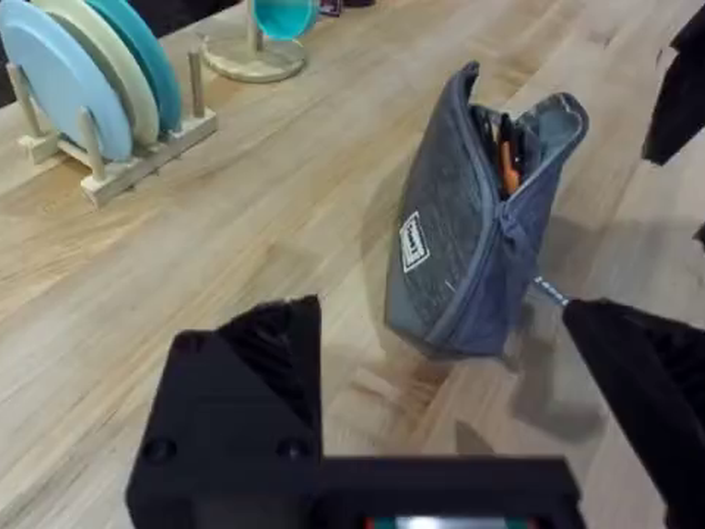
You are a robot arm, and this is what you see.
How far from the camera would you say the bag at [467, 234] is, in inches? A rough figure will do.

Roughly 12 in.

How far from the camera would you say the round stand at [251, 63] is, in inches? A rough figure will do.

Roughly 20 in.

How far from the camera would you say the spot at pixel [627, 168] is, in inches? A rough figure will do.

Roughly 20 in.

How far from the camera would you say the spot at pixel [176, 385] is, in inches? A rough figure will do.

Roughly 4 in.

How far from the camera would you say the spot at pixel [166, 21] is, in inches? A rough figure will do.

Roughly 82 in.

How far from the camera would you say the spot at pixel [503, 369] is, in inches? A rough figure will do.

Roughly 13 in.

